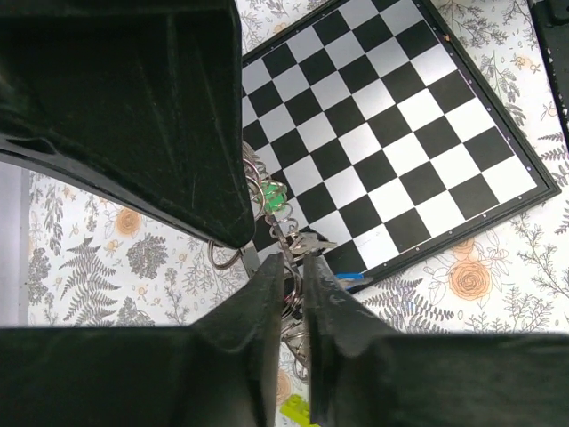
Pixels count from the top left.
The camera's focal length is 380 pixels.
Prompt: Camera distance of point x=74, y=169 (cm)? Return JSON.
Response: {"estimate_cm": 9.6}

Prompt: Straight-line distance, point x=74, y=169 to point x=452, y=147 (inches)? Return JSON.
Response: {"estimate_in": 14.3}

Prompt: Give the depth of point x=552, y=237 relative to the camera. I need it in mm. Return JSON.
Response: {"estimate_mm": 352}

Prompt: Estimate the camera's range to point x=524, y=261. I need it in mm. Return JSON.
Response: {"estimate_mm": 357}

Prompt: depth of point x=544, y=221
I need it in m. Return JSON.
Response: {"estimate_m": 0.357}

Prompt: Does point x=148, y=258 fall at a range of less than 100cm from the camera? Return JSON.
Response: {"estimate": true}

